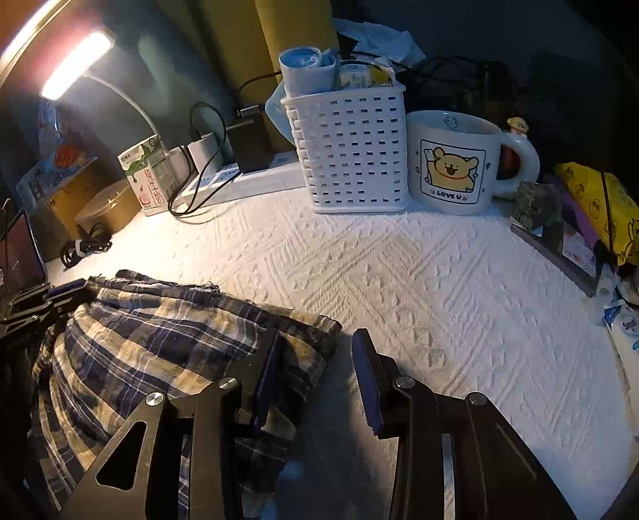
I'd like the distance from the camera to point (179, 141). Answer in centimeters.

30.0

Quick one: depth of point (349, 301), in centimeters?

16.5

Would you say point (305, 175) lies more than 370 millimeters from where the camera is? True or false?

false

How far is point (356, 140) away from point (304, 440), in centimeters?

20.8

